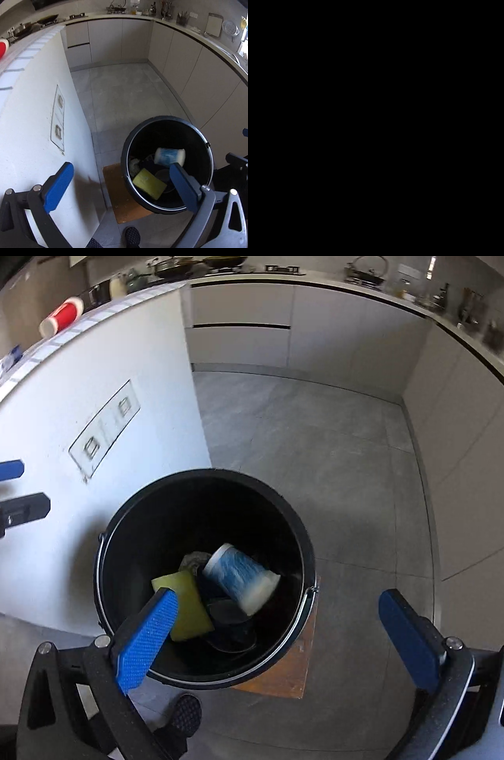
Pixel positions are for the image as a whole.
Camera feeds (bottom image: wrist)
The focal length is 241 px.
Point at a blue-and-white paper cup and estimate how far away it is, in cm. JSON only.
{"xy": [240, 577], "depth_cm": 29.3}
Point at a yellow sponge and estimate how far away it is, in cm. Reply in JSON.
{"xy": [188, 603], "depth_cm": 30.8}
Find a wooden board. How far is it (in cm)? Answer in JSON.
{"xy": [290, 670], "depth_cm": 36.7}
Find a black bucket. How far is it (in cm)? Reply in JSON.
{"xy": [204, 475], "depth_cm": 26.8}
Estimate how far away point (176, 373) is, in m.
0.456
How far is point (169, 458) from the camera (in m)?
0.556
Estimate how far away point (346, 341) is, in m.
1.133
